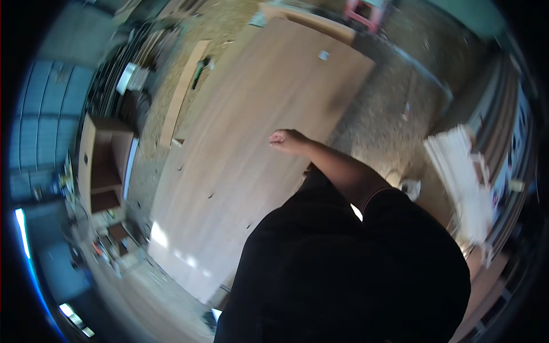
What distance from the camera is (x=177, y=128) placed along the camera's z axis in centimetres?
145.7

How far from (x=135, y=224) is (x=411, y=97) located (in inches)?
129.99

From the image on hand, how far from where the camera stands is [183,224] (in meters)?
0.896

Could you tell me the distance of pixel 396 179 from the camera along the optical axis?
3.889ft

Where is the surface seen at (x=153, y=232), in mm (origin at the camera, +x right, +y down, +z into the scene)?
(-902, 425, 965)

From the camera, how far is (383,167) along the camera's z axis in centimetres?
121.0

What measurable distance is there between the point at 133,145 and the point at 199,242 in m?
1.552

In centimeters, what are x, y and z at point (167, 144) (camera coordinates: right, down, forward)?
(-111.3, -27.3, 145.9)

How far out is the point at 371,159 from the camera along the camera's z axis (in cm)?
122.7

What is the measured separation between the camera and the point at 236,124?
78.5 cm

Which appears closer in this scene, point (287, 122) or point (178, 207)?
point (287, 122)

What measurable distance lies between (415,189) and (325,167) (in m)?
1.065

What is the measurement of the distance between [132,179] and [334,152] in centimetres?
231.2

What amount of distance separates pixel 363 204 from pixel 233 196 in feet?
2.104

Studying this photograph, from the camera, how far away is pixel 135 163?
1.574 metres

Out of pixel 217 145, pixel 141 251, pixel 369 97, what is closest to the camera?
pixel 217 145

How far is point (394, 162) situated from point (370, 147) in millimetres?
246

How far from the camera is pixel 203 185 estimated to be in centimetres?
85.0

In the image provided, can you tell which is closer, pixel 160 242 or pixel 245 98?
pixel 245 98

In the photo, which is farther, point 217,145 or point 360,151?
point 360,151

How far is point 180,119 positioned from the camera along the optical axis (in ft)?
4.665

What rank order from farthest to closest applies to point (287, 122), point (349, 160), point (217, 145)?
1. point (217, 145)
2. point (287, 122)
3. point (349, 160)

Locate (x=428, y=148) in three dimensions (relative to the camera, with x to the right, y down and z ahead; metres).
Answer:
(1.232, -0.196, 1.084)
